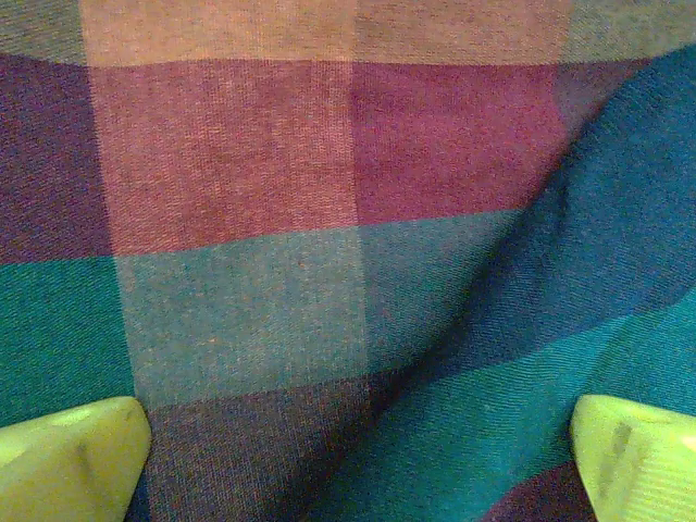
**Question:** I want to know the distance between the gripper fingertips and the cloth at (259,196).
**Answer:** about 5.3 cm

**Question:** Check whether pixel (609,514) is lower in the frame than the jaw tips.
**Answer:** yes

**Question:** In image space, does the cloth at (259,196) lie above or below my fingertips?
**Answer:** above

